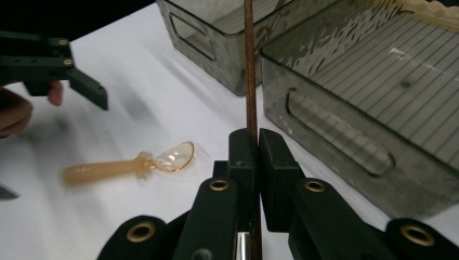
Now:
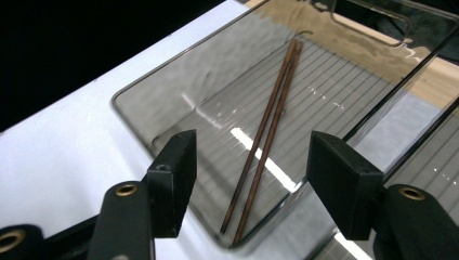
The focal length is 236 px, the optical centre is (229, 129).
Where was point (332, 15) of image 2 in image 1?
out of view
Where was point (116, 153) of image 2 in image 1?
[147, 53]
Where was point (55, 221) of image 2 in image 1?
hidden
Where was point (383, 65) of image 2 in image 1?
out of view
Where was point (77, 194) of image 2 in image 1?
[118, 76]
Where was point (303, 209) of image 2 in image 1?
hidden
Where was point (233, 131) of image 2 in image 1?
hidden
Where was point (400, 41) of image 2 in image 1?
out of view
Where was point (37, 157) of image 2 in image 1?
[86, 60]
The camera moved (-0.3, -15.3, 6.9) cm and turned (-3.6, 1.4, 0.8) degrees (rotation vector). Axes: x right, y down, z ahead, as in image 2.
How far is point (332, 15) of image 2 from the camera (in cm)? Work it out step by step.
In image 1: out of view, so can't triangulate
Depth: about 27.8 cm
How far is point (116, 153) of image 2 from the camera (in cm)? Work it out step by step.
In image 1: (147, 53)
Lens distortion: small
Without the rotation = (147, 53) rotated by (3.6, -1.4, -0.8) degrees = (137, 37)
Disparity in y = 37 - 153 = -116 px
Pixels from centre = 37 - 129 = -92 px
Depth = (focal length * move down - pixels from centre * move ahead) / disparity = (236 * (-15.3) - (-92) * 6.9) / (-116) = (-3610.8 - (-634.8)) / (-116) = -2976 / (-116) = 25.7 cm
